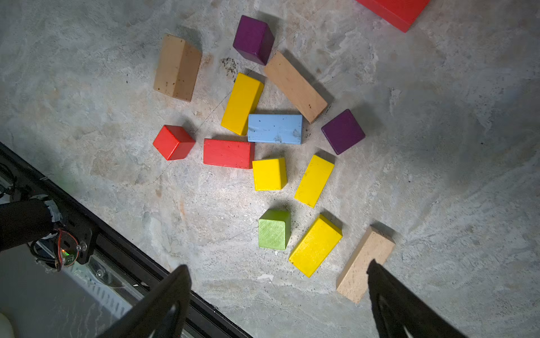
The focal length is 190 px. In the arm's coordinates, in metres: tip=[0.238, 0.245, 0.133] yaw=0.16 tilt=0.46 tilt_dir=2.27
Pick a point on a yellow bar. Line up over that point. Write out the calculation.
Yellow bar: pixel (242, 103)
Where the gripper would land: (303, 204)
Error right in the image ≈ -0.069 m
Error up in the image ≈ 0.107 m
Image right, in the arm's axes = (cos(yaw), sin(yaw)) = (cos(0.16), sin(0.16)) = (0.987, 0.159)
Image up, in the arm's axes = (-sin(yaw), cos(yaw)) = (-0.159, 0.987)
Move = error right × image right + error up × image up = -0.069 × (0.987, 0.159) + 0.107 × (-0.159, 0.987) = (-0.085, 0.095) m
Goal = tip + move = (0.238, 0.245) + (-0.085, 0.095) = (0.153, 0.340) m
Length of the move = √((-0.085)² + 0.095²) = 0.127 m
Lined up before the move (within 0.02 m)? 0.127 ≥ 0.02, so no
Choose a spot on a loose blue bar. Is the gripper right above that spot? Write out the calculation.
Loose blue bar: pixel (274, 129)
Where the gripper would land: (303, 204)
Error right in the image ≈ -0.031 m
Error up in the image ≈ 0.080 m
Image right, in the arm's axes = (cos(yaw), sin(yaw)) = (cos(0.16), sin(0.16)) = (0.987, 0.159)
Image up, in the arm's axes = (-sin(yaw), cos(yaw)) = (-0.159, 0.987)
Move = error right × image right + error up × image up = -0.031 × (0.987, 0.159) + 0.080 × (-0.159, 0.987) = (-0.043, 0.074) m
Goal = tip + move = (0.238, 0.245) + (-0.043, 0.074) = (0.195, 0.319) m
Length of the move = √((-0.043)² + 0.074²) = 0.086 m
Lined up (within 0.02 m)? 0.086 ≥ 0.02, so no
